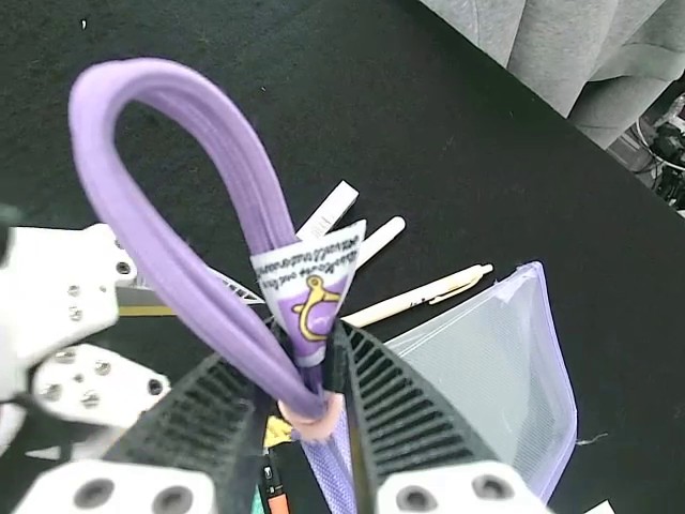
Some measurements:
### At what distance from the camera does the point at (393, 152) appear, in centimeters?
39.7 cm

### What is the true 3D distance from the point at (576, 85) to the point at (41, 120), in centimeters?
52.5 cm

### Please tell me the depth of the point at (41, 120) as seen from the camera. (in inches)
14.0 in

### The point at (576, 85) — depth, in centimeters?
54.1 cm

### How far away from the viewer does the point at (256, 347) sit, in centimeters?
10.1 cm

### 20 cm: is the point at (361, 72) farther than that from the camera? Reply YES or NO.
YES

